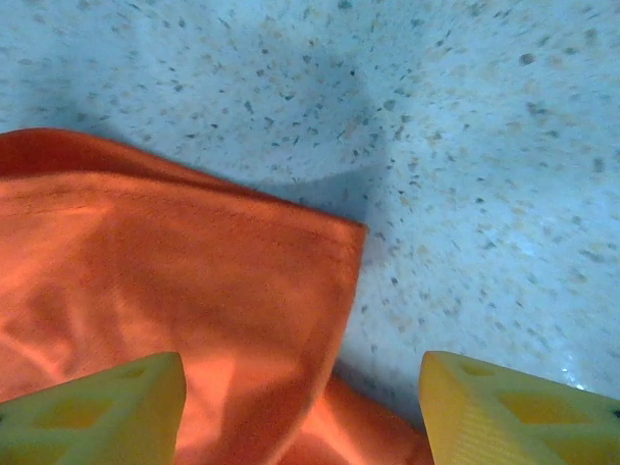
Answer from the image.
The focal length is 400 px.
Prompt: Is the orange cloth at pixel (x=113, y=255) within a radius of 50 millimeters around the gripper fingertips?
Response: No

